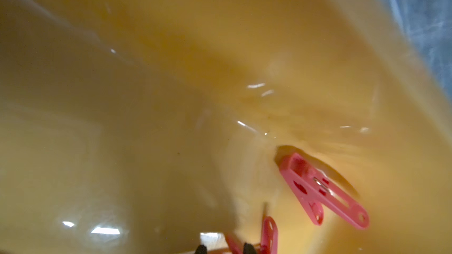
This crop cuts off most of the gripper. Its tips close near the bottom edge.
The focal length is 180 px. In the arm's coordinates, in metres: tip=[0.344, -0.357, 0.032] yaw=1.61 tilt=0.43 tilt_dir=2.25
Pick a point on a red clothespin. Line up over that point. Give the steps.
Red clothespin: at (314, 189)
Spot straight below the gripper: (223, 242)
Error right in the image ≈ 0.045 m
Error up in the image ≈ 0.031 m
Image right, in the arm's axes = (cos(yaw), sin(yaw)) = (cos(1.61), sin(1.61)) = (-0.039, 0.999)
Image up, in the arm's axes = (-sin(yaw), cos(yaw)) = (-0.999, -0.039)
Move = error right × image right + error up × image up = 0.045 × (-0.039, 0.999) + 0.031 × (-0.999, -0.039) = (-0.033, 0.044) m
New position = tip + move = (0.344, -0.357) + (-0.033, 0.044) = (0.311, -0.313) m
Length of the move = √((-0.033)² + 0.044²) = 0.055 m
Lined up before moving (within 0.02 m)? 0.055 ≥ 0.02, so no
